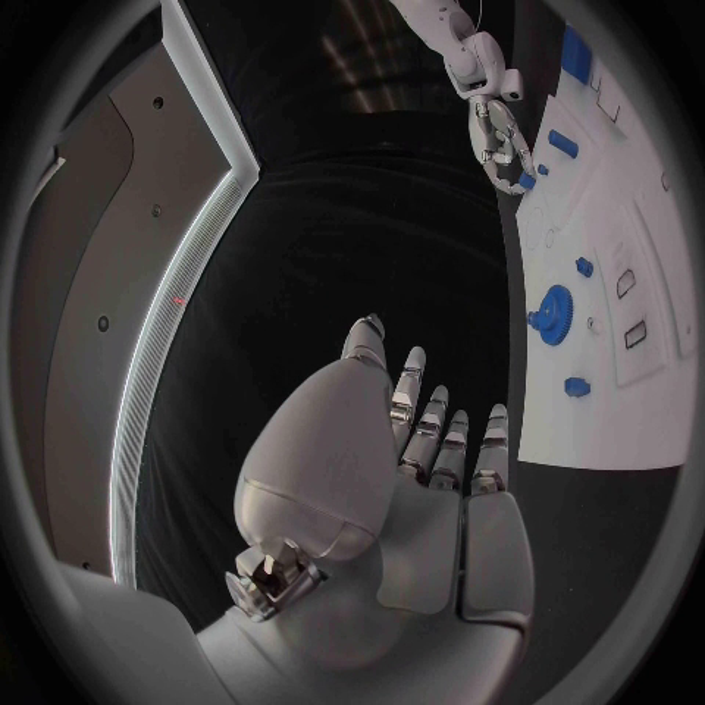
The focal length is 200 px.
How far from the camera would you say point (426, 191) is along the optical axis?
0.842 m

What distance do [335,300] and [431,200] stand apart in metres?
0.610

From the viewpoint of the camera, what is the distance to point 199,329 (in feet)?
2.944

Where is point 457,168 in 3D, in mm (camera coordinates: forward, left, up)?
(872, -574, 838)

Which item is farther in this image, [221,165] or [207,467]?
[221,165]

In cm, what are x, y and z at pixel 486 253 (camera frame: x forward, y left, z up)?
(69.0, -53.9, 33.0)

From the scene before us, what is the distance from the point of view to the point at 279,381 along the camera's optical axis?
2.345ft

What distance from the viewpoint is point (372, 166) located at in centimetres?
97.1

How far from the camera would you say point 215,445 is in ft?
2.309

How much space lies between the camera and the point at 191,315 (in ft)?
3.109

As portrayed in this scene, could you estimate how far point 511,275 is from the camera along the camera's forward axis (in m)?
0.298

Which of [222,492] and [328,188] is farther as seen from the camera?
[328,188]

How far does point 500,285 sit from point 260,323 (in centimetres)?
97.6

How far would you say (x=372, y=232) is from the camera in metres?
0.819

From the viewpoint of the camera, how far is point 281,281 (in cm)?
84.5

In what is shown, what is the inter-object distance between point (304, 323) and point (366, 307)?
0.239 meters

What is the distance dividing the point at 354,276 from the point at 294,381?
390 mm

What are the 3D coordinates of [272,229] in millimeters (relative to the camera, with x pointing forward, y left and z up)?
(972, 454, 540)

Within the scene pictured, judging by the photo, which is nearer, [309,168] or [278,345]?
[278,345]

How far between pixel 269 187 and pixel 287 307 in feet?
2.928

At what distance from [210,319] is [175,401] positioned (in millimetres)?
412
